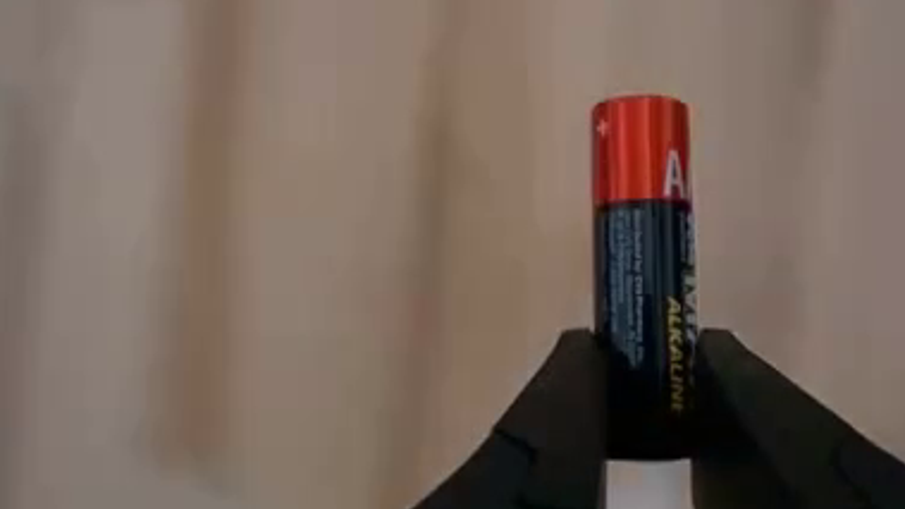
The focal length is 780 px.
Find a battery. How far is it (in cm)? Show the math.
Location: (643, 180)
Edge pixels: (642, 96), (648, 457)
Apparent size = √((648 - 642)² + (457 - 96)²) = 361 px
Real size ≈ 4.7 cm
Depth = focal length × real size / apparent size = 780 × 4.7 / 361 = 10.2 cm
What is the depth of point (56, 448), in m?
0.273
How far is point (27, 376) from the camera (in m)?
0.273
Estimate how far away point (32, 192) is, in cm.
27.5
